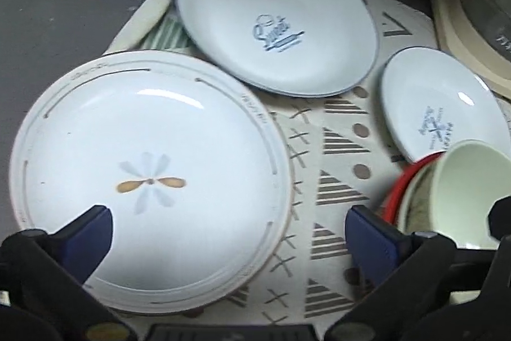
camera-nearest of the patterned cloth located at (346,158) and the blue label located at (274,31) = The patterned cloth.
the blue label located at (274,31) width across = 5.2 centimeters.
